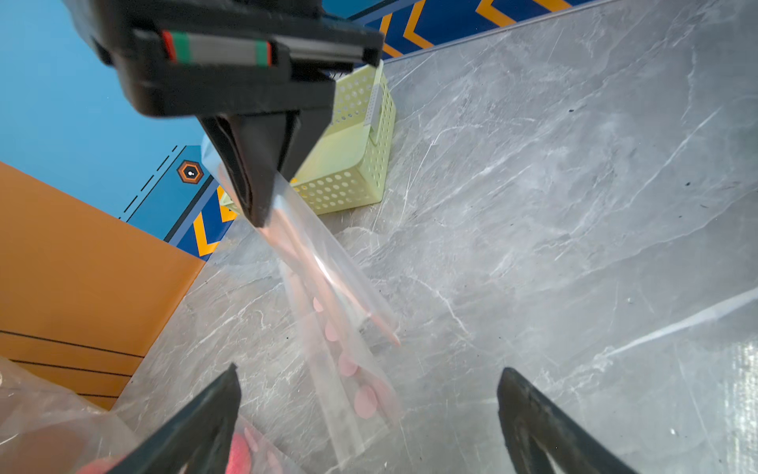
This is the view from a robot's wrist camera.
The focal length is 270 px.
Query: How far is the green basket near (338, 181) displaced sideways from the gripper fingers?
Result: Left by 1.7 inches.
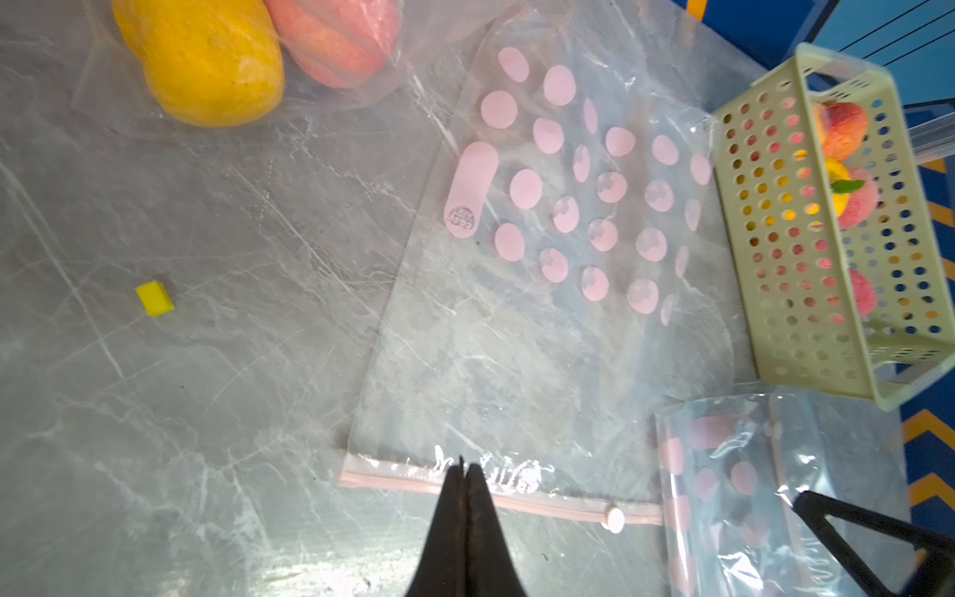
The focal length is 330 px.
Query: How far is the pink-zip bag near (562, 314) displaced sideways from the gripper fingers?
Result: Right by 2.9 inches.
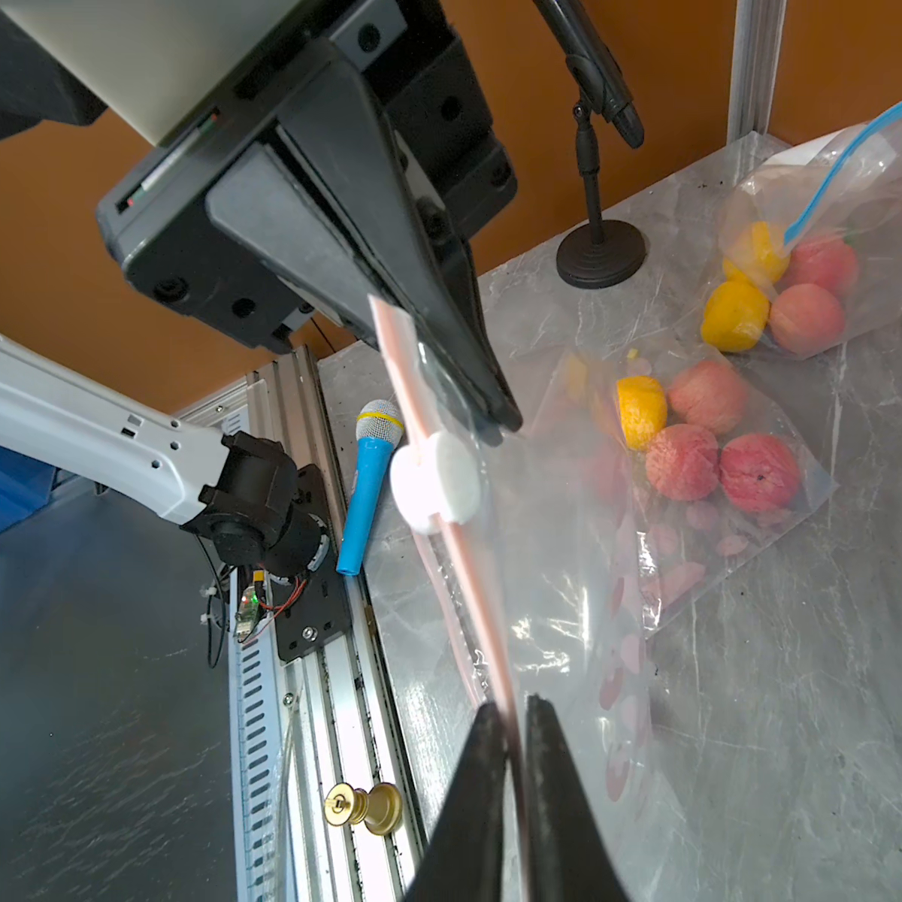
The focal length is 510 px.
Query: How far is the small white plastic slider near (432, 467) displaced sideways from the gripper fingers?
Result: Left by 0.6 inches.
